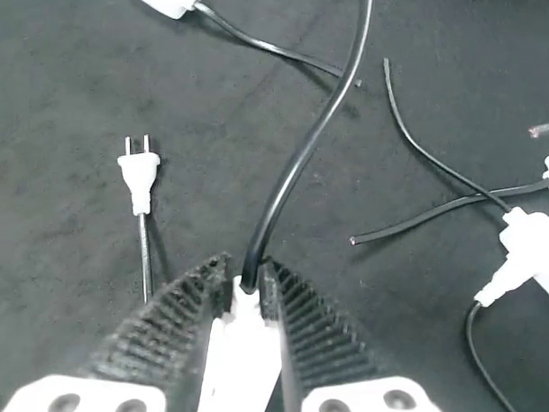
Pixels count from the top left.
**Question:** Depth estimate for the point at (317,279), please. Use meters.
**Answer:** about 0.255m

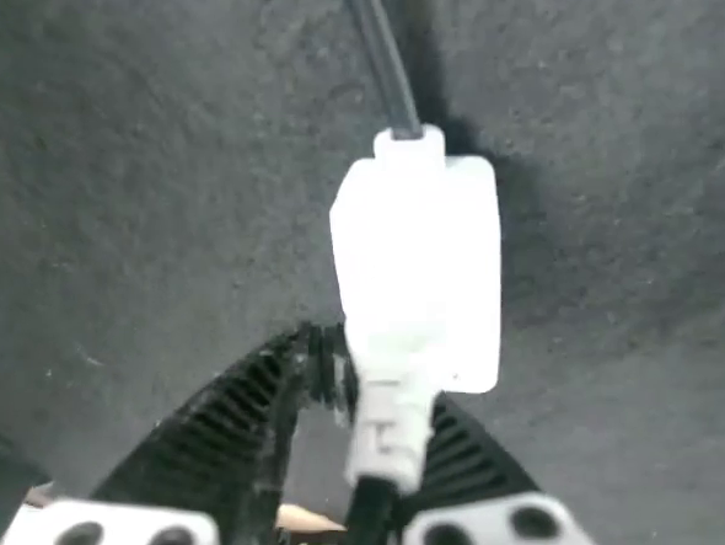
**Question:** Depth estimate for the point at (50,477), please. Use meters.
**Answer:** about 0.234m

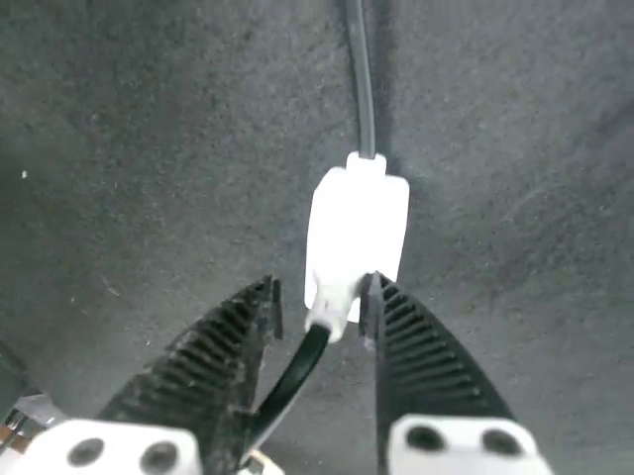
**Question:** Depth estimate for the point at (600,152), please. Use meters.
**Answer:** about 0.139m

